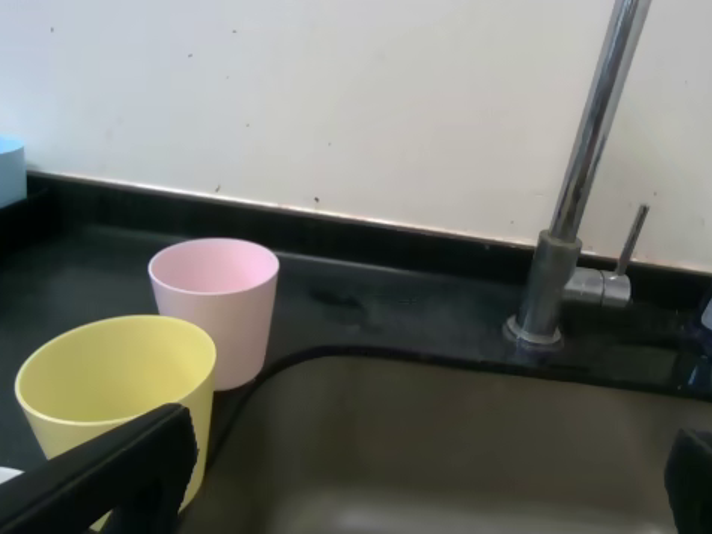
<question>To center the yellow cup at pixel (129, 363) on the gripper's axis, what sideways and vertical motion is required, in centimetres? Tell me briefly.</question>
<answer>Shift 15.7cm to the left and 8.3cm down.</answer>
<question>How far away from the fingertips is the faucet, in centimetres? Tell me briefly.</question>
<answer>Distance from the fingertips to the faucet: 32.8cm.</answer>
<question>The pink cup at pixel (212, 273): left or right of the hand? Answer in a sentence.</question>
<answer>To center on the pink cup at pixel (212, 273), the arm must translate left.</answer>
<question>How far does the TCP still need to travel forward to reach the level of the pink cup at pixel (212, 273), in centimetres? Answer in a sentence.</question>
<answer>The axial distance from the jaws to the pink cup at pixel (212, 273) is 21.6cm.</answer>
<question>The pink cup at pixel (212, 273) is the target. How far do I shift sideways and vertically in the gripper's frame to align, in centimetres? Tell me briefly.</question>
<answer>Go 15.2cm to the left and 8.2cm down.</answer>
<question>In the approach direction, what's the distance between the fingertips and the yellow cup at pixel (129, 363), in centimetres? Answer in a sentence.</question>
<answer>Moving straight along its axis, the tool tip reaches the level of the yellow cup at pixel (129, 363) after 12.3cm.</answer>
